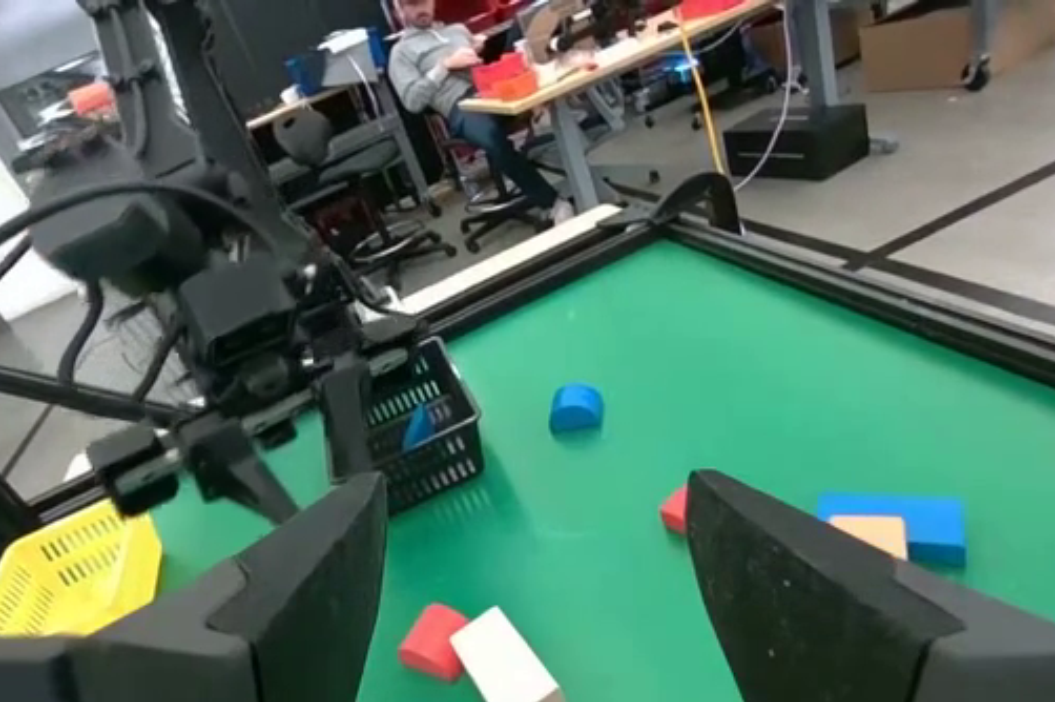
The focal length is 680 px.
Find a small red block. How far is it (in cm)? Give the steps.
Position in the image: (425, 650)
Edges: (426, 673), (448, 608)
Apparent size = sqrt((448 - 426)**2 + (673 - 608)**2) = 69 px
Physical size ~ 3.4 cm
Distance from the camera = focal length * physical size / apparent size = 680 * 3.4 / 69 = 33.5 cm
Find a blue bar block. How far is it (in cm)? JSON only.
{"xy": [934, 513], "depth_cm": 30.1}
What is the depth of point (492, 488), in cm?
46.1
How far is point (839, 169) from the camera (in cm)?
261.7
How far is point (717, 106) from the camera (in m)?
3.67
